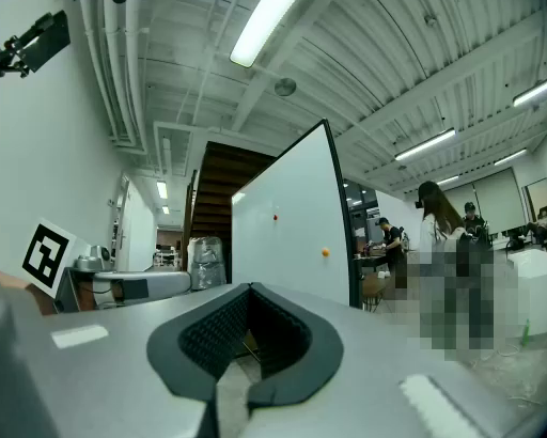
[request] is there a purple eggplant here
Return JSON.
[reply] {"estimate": false}
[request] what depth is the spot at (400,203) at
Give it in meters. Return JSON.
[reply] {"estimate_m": 4.20}
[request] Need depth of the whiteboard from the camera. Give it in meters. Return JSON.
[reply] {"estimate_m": 0.78}
